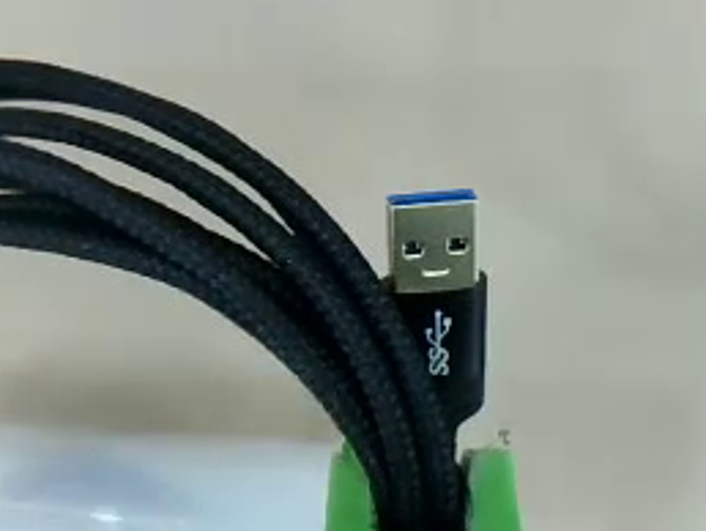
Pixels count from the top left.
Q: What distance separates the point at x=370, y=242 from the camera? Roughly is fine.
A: 348 mm.
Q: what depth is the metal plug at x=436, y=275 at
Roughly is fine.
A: 141 mm.
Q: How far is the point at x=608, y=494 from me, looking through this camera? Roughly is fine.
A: 383 mm.
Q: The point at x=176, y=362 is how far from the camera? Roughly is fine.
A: 385 mm.
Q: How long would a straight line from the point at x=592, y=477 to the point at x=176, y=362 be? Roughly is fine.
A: 170 mm.
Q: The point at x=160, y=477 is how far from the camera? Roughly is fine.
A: 370 mm.
